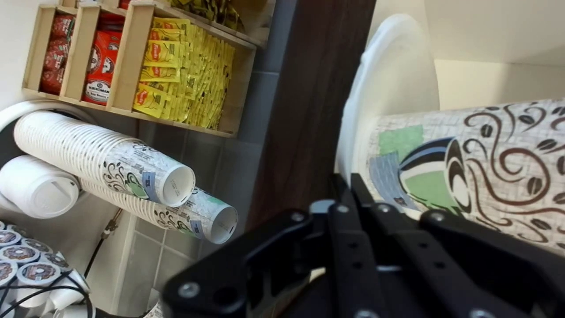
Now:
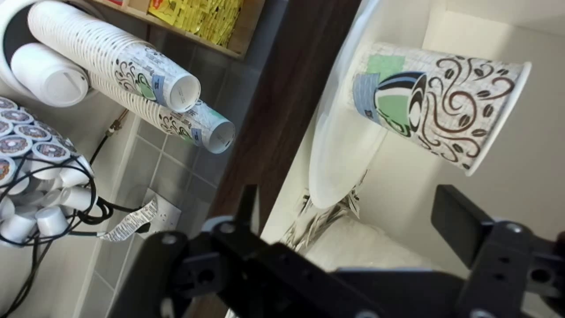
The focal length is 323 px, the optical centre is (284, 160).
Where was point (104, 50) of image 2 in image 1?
[91, 154]
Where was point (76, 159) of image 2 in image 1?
[67, 275]
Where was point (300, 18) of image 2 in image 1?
[294, 99]
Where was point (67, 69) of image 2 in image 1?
[56, 177]
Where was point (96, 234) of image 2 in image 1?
out of view
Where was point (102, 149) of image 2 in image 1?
[99, 254]
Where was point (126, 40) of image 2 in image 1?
[113, 140]
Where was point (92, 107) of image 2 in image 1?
[85, 209]
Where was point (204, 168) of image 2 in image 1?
hidden
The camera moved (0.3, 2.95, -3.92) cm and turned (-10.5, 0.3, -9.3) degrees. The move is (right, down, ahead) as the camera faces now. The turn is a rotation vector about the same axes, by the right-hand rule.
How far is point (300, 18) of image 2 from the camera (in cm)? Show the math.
Same point in image 1: (294, 99)
Lens distortion: small
Without the rotation = (294, 99) rotated by (10.5, -0.3, 9.3) degrees = (308, 38)
Parallax in y = 38 - 18 = 20 px
Pixels from centre = 38 - 160 = -122 px
Depth = (focal length · move down - pixels from centre · move ahead) / parallax = (323 · 2.95 - (-122) · (-3.92)) / 20 = (952.85 - 478.24) / 20 = 474.61 / 20 = 23.7 cm
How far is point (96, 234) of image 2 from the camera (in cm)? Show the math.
Same point in image 1: out of view, so can't triangulate
Estimated depth ≈ 73.6 cm
